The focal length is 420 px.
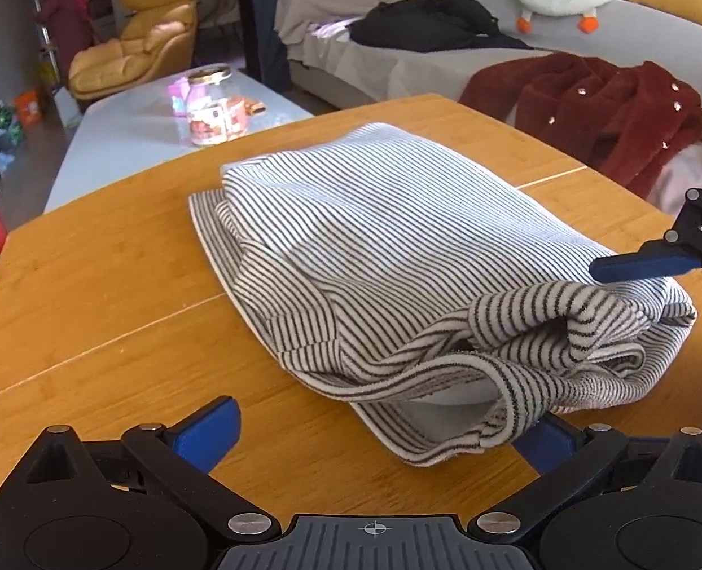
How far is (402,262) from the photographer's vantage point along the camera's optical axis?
0.230 m

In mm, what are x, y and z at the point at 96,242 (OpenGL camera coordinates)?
(-231, 40, -332)

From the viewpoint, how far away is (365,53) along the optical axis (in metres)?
1.446

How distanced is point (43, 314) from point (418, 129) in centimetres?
41.8

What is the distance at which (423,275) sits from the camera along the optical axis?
0.723ft

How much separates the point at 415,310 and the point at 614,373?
0.336 ft

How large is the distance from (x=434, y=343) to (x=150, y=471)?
13.4cm

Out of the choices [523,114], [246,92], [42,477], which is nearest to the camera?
[42,477]

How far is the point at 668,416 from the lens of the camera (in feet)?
0.557

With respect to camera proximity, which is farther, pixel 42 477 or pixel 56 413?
pixel 56 413

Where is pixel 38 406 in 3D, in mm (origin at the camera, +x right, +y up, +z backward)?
(-196, -73, -202)

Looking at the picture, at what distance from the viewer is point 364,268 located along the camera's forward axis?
0.756 feet

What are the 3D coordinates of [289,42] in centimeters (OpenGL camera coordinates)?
(-34.2, 130.3, -198.9)

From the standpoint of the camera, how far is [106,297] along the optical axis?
0.273 meters

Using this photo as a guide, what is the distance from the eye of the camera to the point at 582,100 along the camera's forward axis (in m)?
0.692

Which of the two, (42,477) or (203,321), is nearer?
(42,477)

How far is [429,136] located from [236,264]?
278mm

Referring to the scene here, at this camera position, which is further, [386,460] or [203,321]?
[203,321]

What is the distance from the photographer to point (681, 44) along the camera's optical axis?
864 mm

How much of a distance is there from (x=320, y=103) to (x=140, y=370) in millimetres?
2116

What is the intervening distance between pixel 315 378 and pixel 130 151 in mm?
876

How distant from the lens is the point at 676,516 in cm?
4.5

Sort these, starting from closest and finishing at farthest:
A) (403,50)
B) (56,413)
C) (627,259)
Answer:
(627,259) → (56,413) → (403,50)
